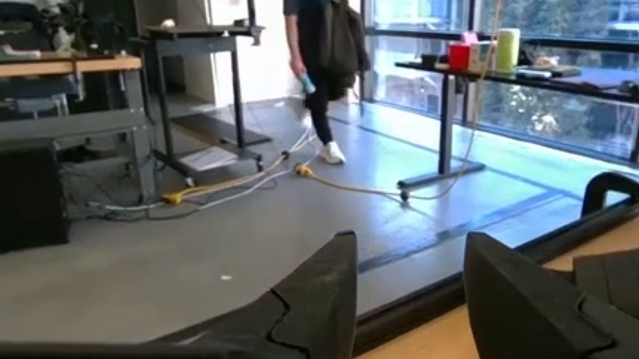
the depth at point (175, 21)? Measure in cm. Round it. 335 cm
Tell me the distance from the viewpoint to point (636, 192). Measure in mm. 585 mm
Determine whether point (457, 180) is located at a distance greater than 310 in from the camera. no
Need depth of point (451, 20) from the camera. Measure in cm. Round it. 459 cm
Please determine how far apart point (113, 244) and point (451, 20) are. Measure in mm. 3628 mm
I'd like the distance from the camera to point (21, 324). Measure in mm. 1945 mm
